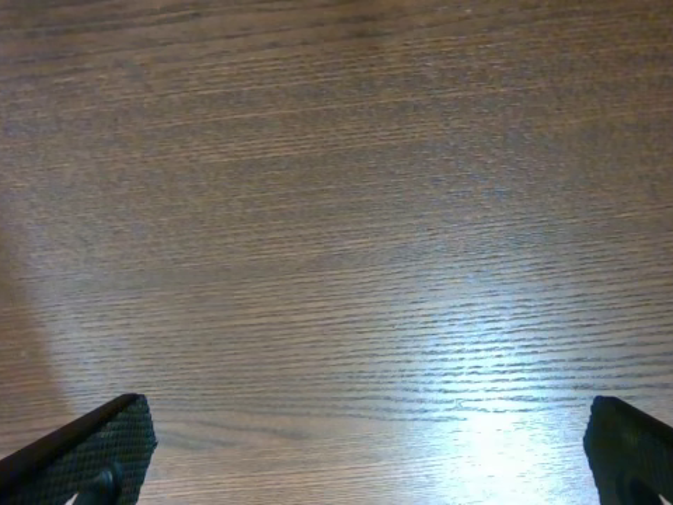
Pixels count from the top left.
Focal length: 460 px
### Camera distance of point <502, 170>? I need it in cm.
17.3 cm, roughly.

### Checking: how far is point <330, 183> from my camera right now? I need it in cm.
About 17.7 cm.

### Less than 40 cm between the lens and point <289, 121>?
yes

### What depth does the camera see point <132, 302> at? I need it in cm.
Looks like 19.8 cm.

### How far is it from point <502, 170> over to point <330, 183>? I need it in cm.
Approximately 6.7 cm.

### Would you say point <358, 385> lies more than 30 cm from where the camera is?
no

